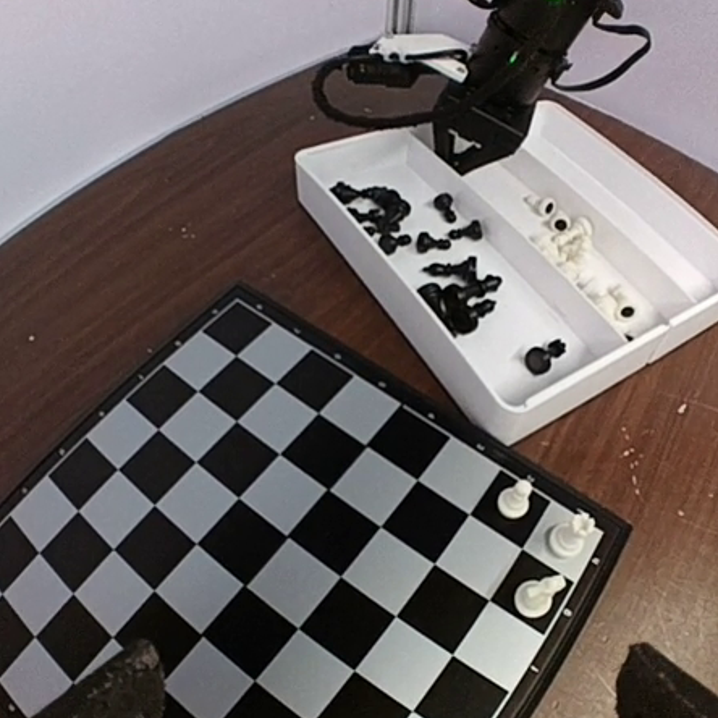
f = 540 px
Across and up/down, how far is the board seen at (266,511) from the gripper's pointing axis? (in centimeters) left 6 / down 7
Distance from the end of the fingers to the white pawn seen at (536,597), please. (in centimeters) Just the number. 15
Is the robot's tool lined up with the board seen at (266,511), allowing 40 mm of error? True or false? false
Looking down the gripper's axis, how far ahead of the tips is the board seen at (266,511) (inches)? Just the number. 6
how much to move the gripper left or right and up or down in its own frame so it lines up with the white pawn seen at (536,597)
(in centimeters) right 6 / down 8
